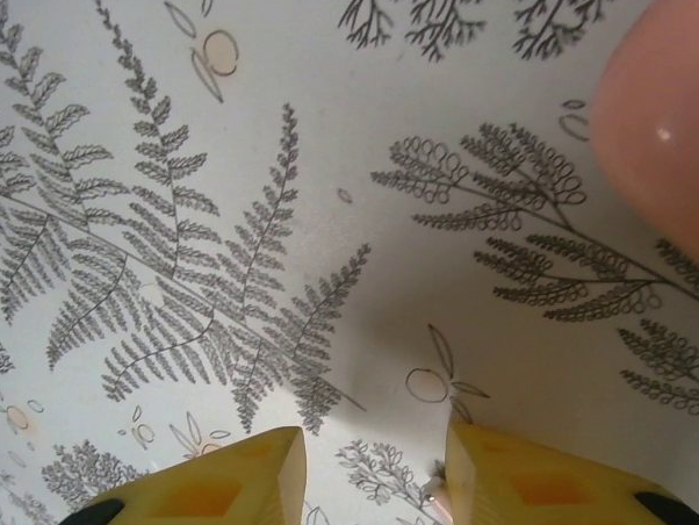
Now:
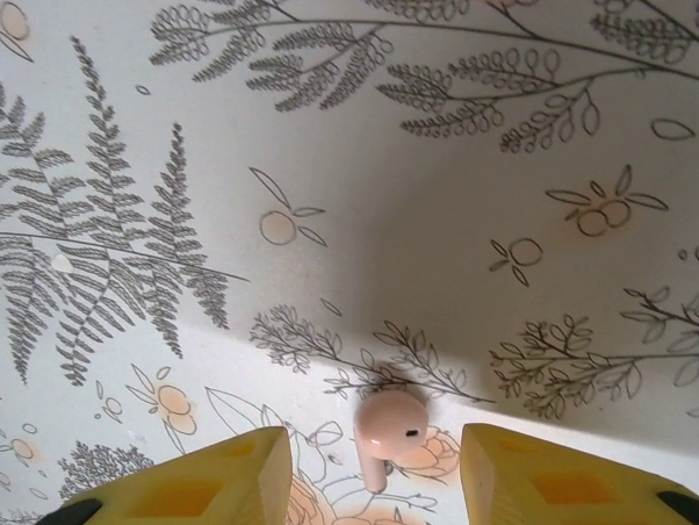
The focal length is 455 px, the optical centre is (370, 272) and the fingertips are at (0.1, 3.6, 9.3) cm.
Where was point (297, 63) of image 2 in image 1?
[545, 265]
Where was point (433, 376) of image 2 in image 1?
out of view
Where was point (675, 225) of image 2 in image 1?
out of view
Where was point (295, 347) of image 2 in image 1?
[382, 482]
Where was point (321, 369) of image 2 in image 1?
[398, 509]
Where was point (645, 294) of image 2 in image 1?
out of view
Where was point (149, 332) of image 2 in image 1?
[223, 397]
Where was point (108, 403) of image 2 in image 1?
[140, 428]
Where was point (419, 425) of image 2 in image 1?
out of view
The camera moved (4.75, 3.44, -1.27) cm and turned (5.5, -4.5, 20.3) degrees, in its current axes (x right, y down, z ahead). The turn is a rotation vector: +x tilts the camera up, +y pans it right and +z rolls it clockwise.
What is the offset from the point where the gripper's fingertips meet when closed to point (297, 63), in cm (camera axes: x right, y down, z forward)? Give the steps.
In image 1: (545, 265)
Lens distortion: small
With the camera's turn undone = (545, 265) rotated by (-5.5, 4.5, -20.3) degrees = (580, 240)
Disparity in x = 580 − 297 = 283 px
Pixels from centre = 580 − 370 = 210 px
Depth = (focal length × move right − pixels from centre × move ahead) / disparity = (455 × 4.75 − 210 × (-1.27)) / 283 = (2161.25 − (-266.7)) / 283 = 2427.95 / 283 = 8.6 cm
Right of the camera = (x − centre x) × depth / focal length = (297 − 370) × 8.6 / 455 = -1.4 cm
Down from the camera = (y − centre y) × depth / focal length = (63 − 272) × 8.6 / 455 = -4.0 cm
Offset = (right, down, depth) − fingertips = (-1.4, -4.0, 8.6) − (0.1, 3.6, 9.3) = (-1.5, -7.6, -0.7) cm
Between the fingers? no
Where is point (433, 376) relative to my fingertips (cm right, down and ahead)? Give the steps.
In image 1: out of view, so can't triangulate
Depth by eye ≈ 10.4 cm
Right of the camera = (x − centre x) × depth / focal length = (433 − 370) × 10.4 / 455 = 1.4 cm
Down from the camera = (y − centre y) × depth / focal length = (376 − 272) × 10.4 / 455 = 2.4 cm
Offset = (right, down, depth) − fingertips = (1.4, 2.4, 10.4) − (0.1, 3.6, 9.3) = (1.3, -1.2, 1.1) cm
Between the fingers? maybe
